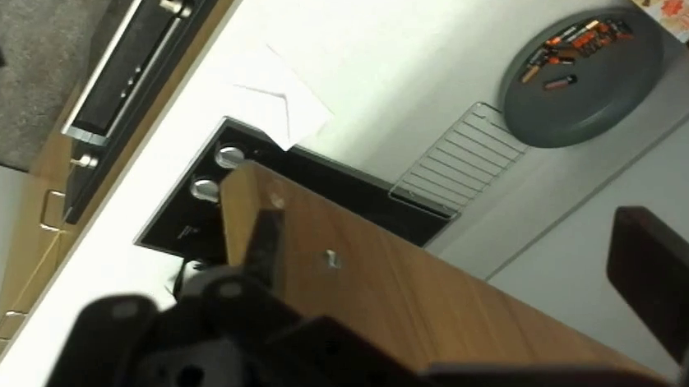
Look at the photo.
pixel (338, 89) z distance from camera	33.8 in.
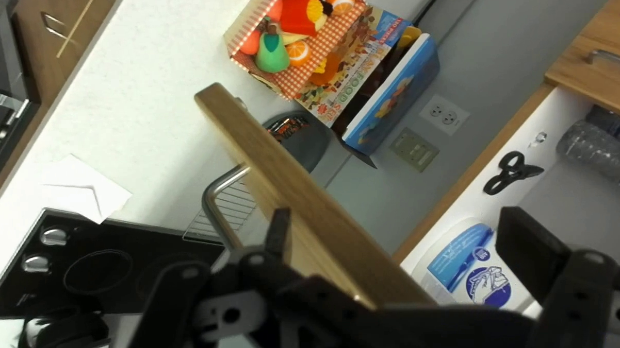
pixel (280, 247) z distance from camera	5.0 in.
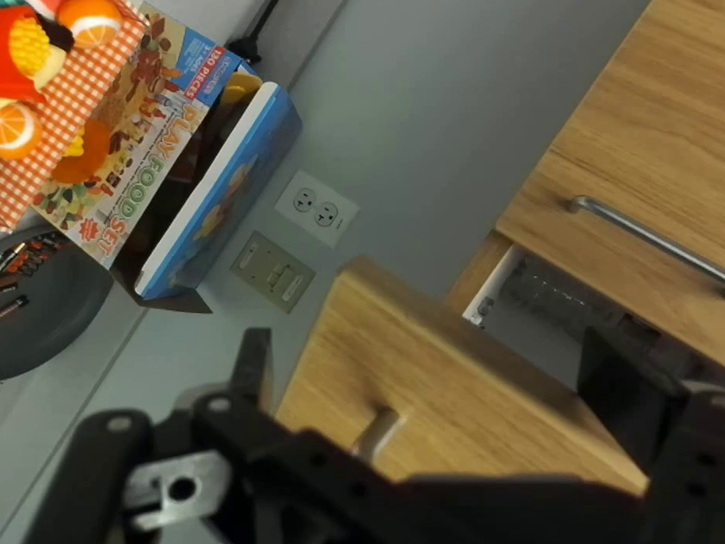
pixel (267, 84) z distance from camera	24.6 in.
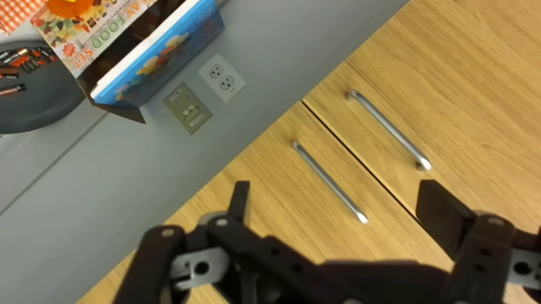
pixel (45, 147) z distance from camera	31.2 in.
